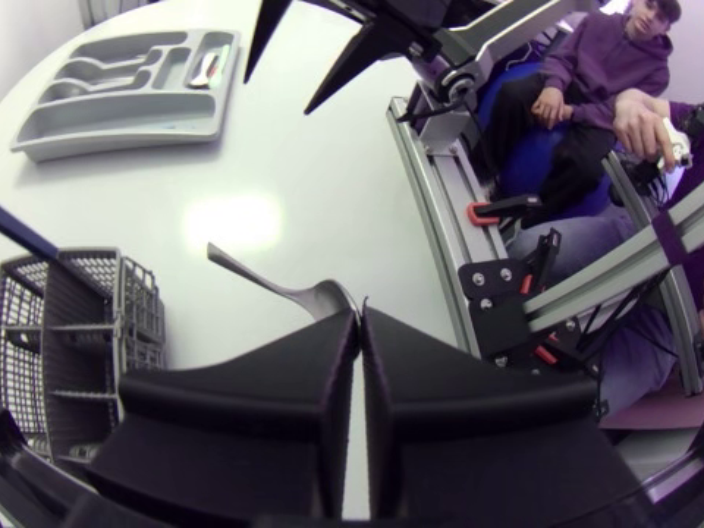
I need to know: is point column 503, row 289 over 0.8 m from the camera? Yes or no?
No.

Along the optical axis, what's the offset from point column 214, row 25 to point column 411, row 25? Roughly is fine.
Around -0.33 m.

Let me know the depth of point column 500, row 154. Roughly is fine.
Around 1.26 m.

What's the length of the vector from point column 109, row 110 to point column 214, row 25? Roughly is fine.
Around 0.32 m.

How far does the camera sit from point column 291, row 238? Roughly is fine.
Around 0.36 m.

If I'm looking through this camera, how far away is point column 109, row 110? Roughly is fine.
Around 0.36 m.

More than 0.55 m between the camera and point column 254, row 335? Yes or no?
No.

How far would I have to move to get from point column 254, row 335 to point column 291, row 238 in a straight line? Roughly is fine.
Around 0.11 m.

